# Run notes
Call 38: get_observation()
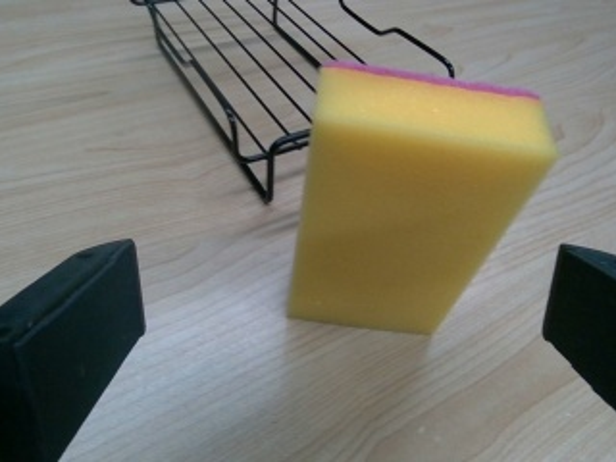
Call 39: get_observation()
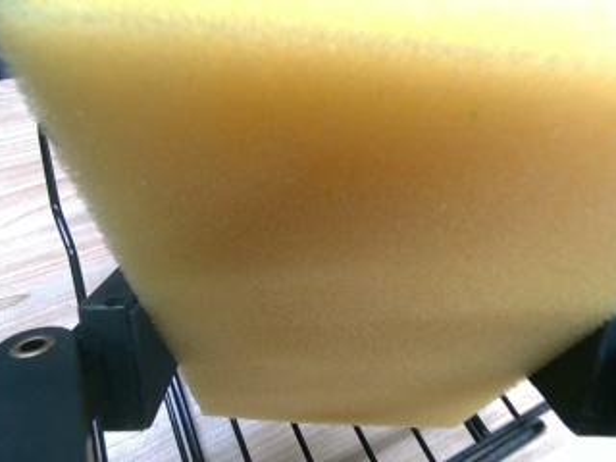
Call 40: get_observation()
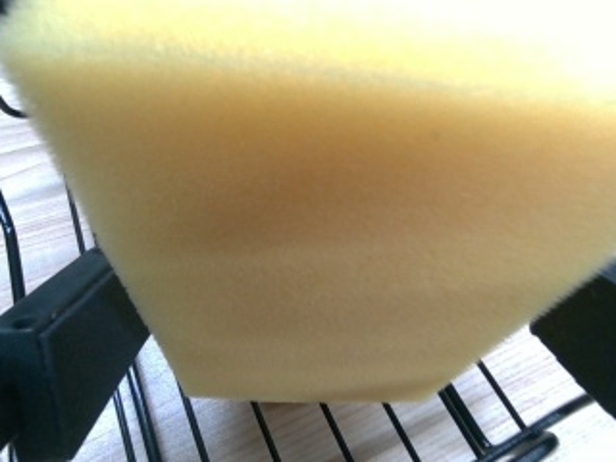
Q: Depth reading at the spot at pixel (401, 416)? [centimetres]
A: 15.5
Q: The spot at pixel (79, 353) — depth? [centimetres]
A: 6.7
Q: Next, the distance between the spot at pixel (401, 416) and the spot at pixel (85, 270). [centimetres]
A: 12.6
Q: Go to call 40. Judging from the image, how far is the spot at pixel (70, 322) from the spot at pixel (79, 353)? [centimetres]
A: 0.6
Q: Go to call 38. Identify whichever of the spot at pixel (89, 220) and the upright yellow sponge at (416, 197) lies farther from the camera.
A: spot at pixel (89, 220)
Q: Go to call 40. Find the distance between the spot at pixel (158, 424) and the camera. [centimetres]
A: 14.5
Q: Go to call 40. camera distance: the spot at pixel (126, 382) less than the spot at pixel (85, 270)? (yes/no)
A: no
